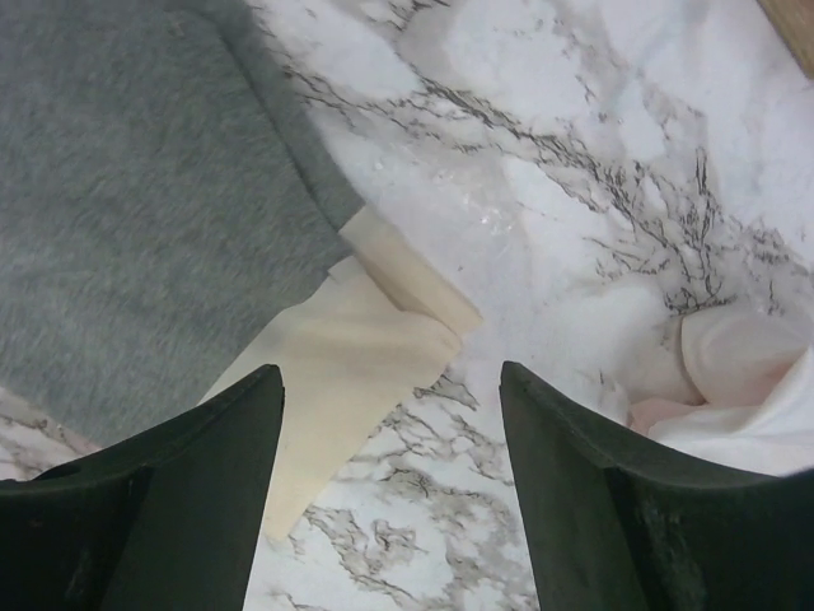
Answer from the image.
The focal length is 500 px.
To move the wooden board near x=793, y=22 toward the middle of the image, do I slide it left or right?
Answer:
left
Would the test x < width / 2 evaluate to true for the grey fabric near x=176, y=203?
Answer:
yes
